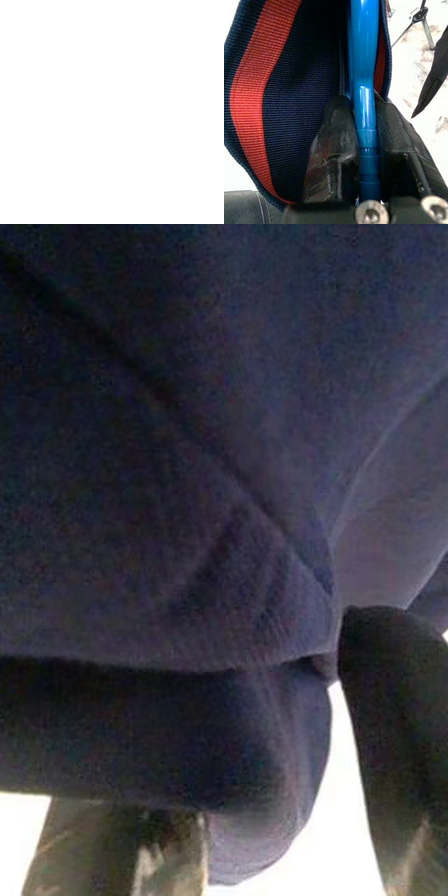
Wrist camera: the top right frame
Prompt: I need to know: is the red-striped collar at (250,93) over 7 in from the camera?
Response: No

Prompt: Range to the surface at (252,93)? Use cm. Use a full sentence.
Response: The surface at (252,93) lies at roughly 8.4 cm from the camera.

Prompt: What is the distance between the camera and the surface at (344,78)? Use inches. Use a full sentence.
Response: From the lens, the surface at (344,78) is about 4.3 in away.

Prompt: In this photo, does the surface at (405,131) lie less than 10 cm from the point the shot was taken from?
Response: Yes

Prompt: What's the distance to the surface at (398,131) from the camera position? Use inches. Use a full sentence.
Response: From where the picture was taken, the surface at (398,131) is about 2.4 in away.

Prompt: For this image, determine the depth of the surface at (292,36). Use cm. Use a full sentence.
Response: From the lens, the surface at (292,36) is about 8.3 cm away.

